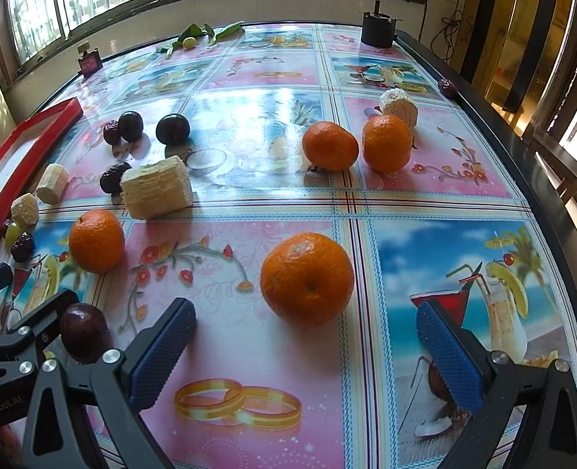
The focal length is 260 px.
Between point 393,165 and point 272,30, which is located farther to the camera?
point 272,30

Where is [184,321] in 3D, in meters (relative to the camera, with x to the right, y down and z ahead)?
(-0.044, 0.036, 0.099)

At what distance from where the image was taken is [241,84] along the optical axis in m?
0.242

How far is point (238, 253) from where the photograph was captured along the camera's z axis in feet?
0.428

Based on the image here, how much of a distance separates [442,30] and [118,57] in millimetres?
1369

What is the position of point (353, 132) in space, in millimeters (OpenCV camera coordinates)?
(49, -78, 185)

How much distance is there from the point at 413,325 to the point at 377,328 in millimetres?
18

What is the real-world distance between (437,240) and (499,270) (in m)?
0.045

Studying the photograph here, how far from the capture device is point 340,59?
289 mm

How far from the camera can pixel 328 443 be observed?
7.6 cm

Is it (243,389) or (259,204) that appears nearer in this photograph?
(243,389)

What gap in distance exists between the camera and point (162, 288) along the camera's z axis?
120 millimetres

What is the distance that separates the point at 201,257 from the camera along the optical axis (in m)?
0.130

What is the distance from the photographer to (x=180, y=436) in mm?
77

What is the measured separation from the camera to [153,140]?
0.192 metres

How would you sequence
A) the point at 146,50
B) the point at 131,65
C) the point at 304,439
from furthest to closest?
the point at 146,50 > the point at 131,65 > the point at 304,439

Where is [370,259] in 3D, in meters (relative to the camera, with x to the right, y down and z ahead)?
(0.041, 0.013, 0.125)

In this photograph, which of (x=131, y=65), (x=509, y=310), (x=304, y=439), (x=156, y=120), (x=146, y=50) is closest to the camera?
(x=304, y=439)

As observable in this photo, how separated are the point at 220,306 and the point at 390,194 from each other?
0.114 m

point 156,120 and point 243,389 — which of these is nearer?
point 243,389

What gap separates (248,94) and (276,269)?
203 millimetres

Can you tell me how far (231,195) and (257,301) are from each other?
6.7 centimetres

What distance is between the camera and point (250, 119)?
0.200 meters
